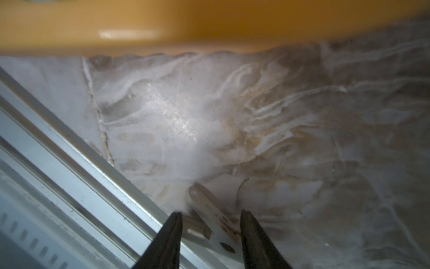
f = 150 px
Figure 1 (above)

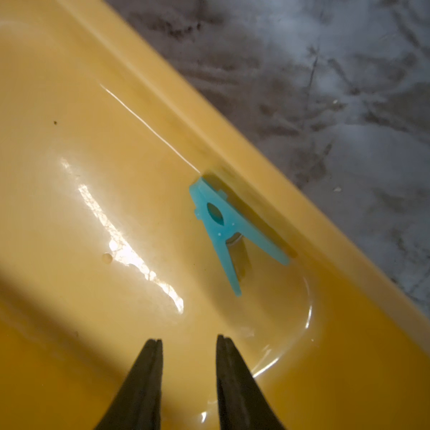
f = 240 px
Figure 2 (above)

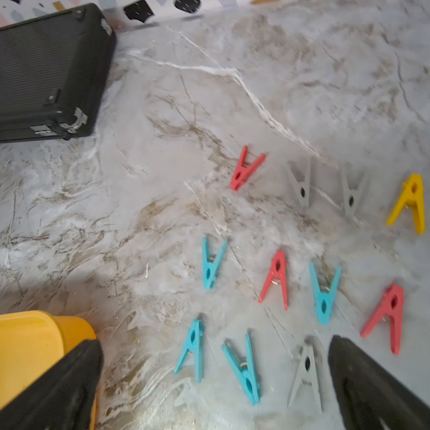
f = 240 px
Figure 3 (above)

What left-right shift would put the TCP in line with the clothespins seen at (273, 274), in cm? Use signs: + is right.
5.8
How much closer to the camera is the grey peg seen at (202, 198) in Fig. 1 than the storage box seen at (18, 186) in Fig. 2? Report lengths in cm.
2.3
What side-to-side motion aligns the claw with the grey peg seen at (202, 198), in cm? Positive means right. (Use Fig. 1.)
-0.7
